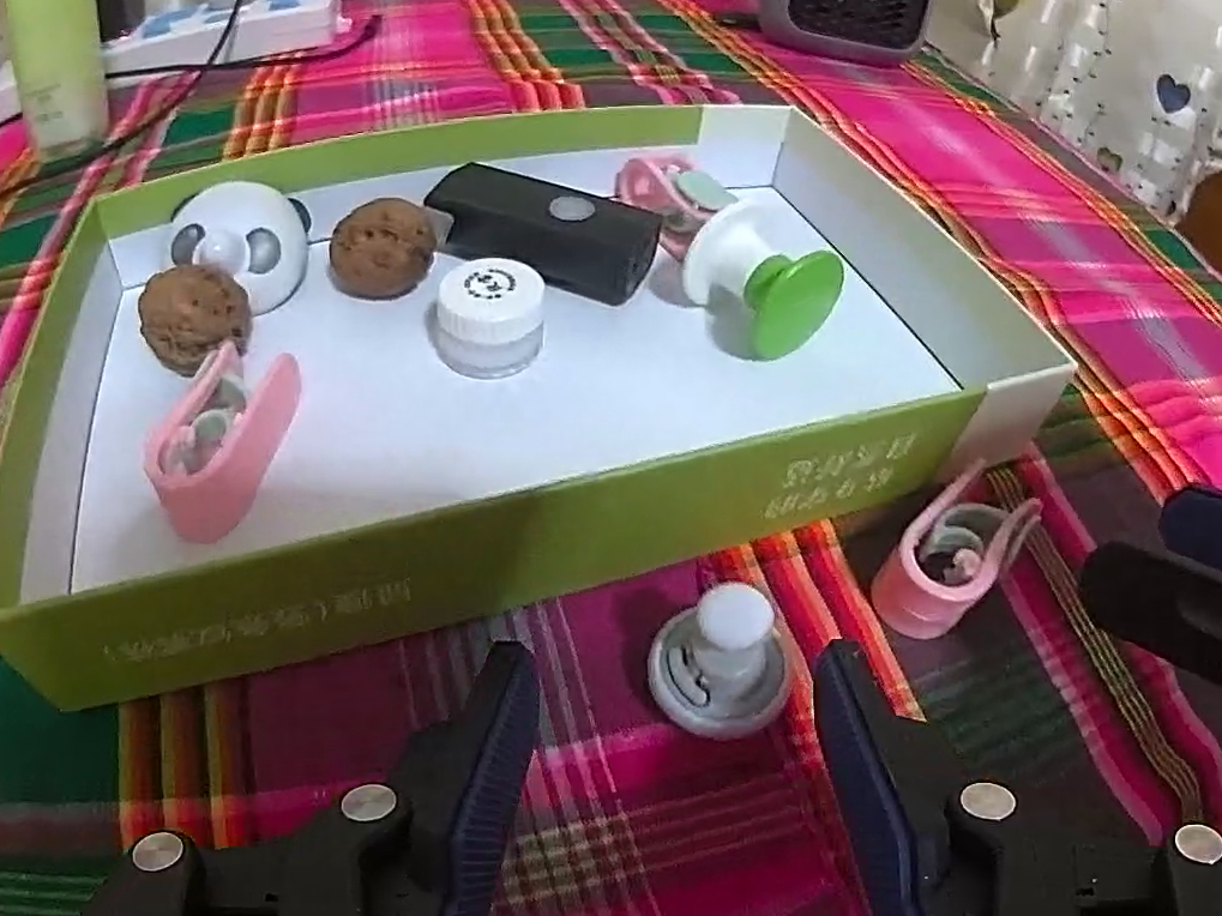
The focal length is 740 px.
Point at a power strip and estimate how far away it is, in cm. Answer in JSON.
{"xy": [292, 16], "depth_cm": 31.5}
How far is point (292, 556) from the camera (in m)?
0.101
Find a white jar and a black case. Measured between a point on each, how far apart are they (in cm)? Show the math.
White jar: at (485, 302), depth ≈ 16.8 cm
Black case: at (585, 242), depth ≈ 18.9 cm
Difference across the image ≈ 3.0 cm
Depth difference = 18.9 - 16.8 = 2.1 cm
Distance = √(difference across the image² + depth difference²) = √(3.0² + 2.1²) = 3.7 cm
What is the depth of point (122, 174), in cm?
22.8
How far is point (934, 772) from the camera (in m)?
0.082
